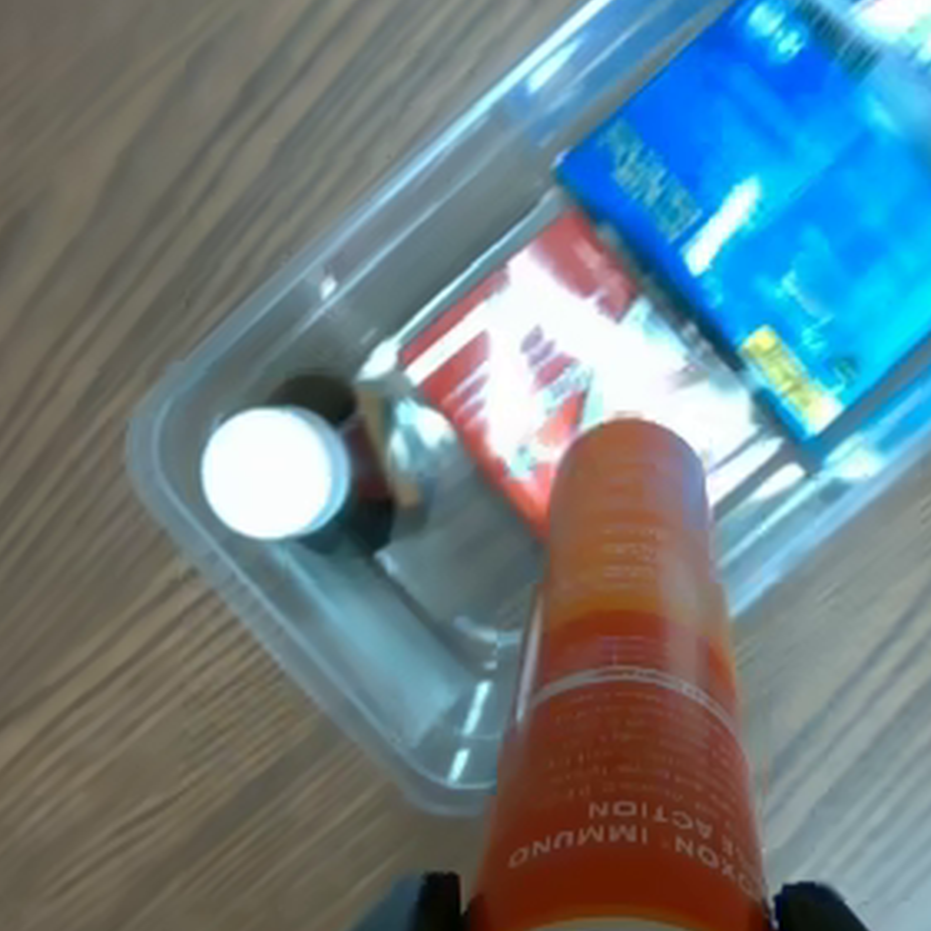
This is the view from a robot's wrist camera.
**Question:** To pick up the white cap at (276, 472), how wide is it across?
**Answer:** Approximately 3.2 cm.

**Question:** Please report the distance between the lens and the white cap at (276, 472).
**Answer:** Approximately 24.1 cm.

